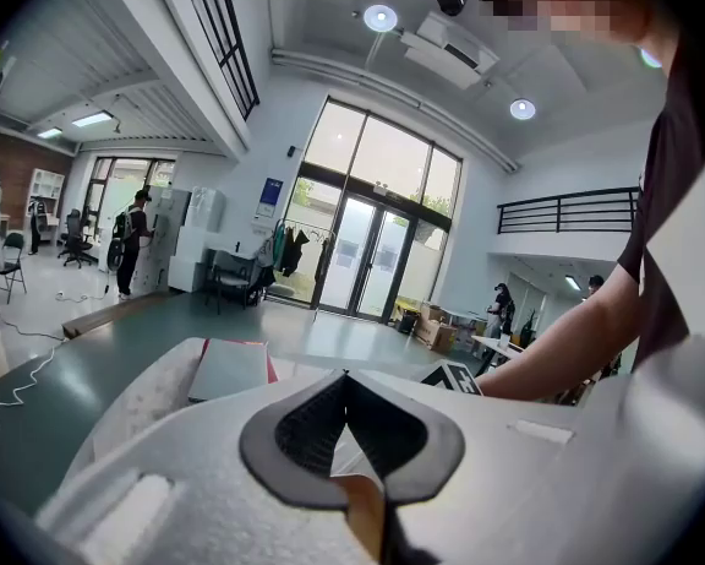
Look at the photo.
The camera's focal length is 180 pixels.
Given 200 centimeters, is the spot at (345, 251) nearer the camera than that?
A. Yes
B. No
B
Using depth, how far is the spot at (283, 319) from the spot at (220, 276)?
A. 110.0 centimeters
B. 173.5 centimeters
A
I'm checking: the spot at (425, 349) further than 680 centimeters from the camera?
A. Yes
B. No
B
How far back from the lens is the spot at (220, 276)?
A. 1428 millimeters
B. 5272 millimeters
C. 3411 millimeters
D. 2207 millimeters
D
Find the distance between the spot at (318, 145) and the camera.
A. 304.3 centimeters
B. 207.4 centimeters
A
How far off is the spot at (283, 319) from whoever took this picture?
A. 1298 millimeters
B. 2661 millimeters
B
